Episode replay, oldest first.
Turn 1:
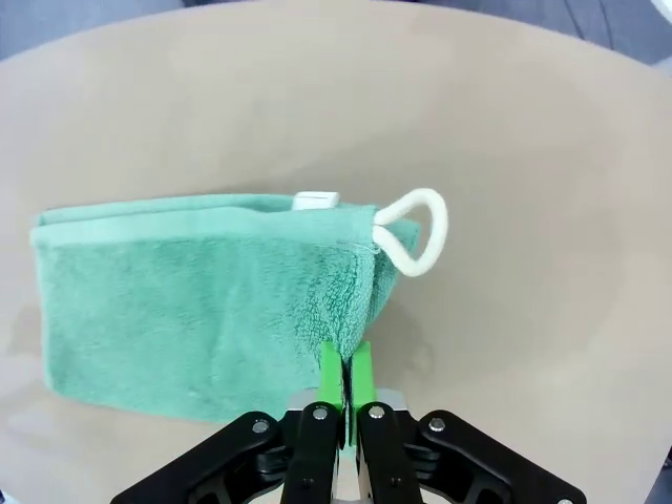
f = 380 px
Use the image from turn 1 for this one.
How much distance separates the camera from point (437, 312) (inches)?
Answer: 10.4 inches
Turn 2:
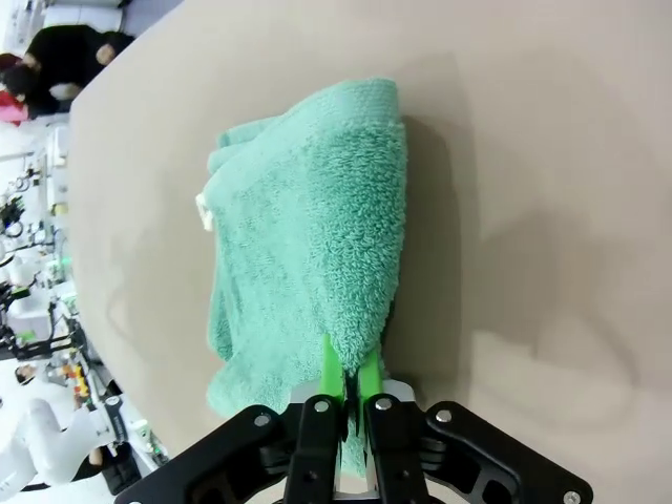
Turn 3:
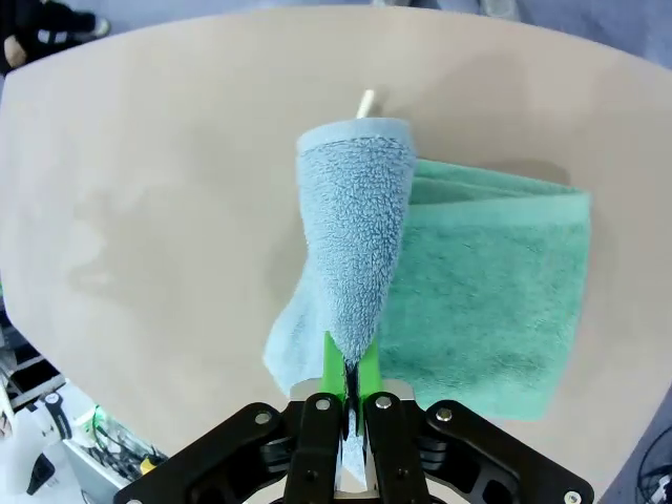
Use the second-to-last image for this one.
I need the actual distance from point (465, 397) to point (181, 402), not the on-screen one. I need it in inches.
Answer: 14.2 inches
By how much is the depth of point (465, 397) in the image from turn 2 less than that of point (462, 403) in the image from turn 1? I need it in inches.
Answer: 3.9 inches
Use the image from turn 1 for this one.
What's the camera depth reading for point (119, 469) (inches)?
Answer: 12.0 inches
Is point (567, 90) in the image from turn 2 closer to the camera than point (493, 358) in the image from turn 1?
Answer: yep
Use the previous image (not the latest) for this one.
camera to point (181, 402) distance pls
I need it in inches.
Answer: 16.1 inches
